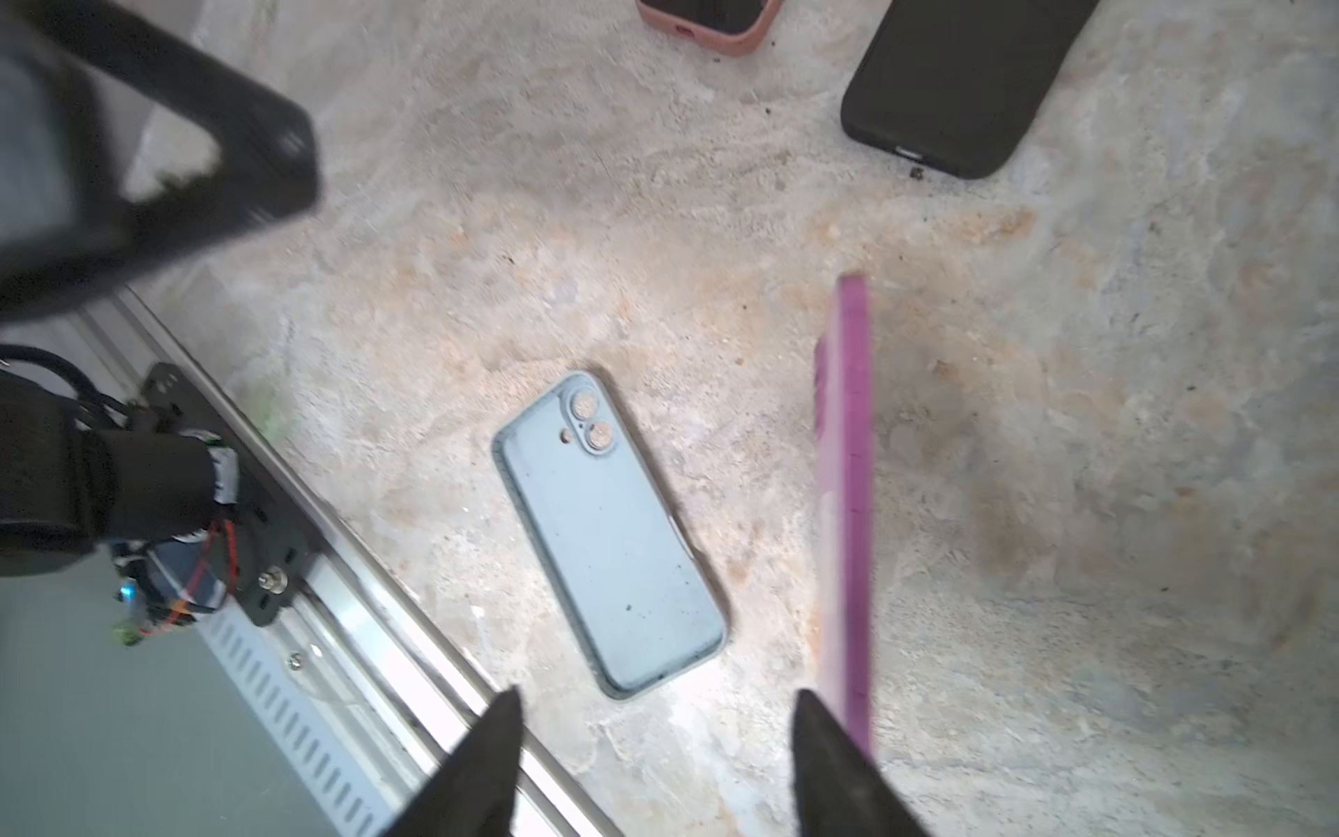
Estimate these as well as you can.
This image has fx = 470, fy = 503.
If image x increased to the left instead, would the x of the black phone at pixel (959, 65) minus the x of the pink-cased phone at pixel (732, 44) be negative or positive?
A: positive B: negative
B
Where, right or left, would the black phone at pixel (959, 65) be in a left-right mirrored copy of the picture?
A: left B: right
A
